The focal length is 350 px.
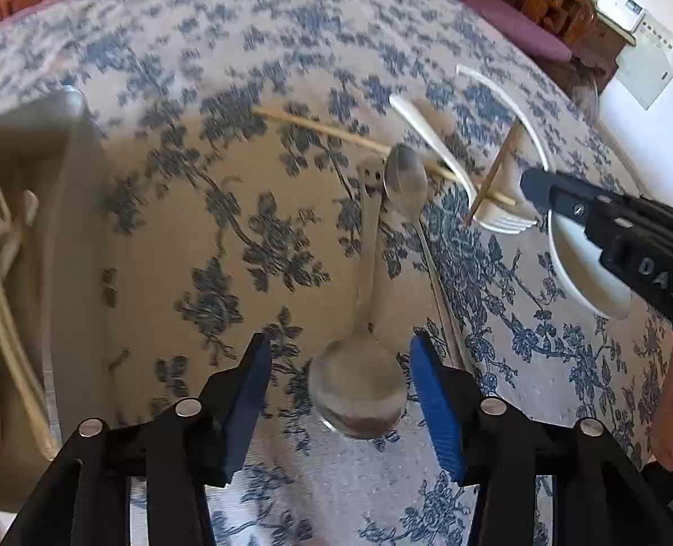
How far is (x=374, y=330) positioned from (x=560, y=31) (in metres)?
1.379

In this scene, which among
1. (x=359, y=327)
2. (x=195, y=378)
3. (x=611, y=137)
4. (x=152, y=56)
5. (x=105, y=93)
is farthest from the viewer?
(x=611, y=137)

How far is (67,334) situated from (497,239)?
22.9cm

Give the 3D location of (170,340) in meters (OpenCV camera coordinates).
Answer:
(-0.075, 0.031, 0.142)

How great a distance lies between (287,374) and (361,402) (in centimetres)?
3.6

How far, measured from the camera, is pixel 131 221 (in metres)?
0.163

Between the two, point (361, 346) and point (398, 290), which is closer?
point (361, 346)

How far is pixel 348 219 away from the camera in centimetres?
18.7

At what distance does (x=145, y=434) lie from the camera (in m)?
0.066

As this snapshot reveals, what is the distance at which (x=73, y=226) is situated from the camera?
0.376 ft

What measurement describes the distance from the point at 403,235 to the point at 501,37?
45.3 cm

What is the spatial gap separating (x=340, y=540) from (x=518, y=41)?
1103 millimetres

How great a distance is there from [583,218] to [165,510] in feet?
0.567

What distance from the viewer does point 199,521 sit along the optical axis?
4.6 cm

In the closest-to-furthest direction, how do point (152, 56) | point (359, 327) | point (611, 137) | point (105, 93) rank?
1. point (359, 327)
2. point (105, 93)
3. point (152, 56)
4. point (611, 137)

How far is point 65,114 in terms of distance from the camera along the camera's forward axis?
0.461 ft

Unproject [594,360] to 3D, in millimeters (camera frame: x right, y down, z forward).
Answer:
(167, 60, 174)

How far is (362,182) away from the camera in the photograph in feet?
0.653

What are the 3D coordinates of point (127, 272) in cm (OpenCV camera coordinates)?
(-10.4, 0.1, 15.1)

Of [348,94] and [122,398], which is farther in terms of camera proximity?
[348,94]

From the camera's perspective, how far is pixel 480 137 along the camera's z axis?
0.247 m

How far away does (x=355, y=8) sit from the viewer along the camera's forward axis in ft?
1.103

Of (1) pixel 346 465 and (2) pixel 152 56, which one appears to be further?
(2) pixel 152 56
